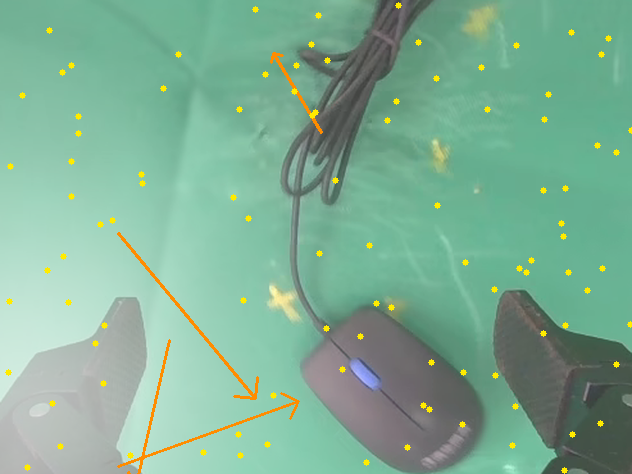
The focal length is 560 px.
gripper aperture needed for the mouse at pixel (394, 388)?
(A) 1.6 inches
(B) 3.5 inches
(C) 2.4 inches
(C)
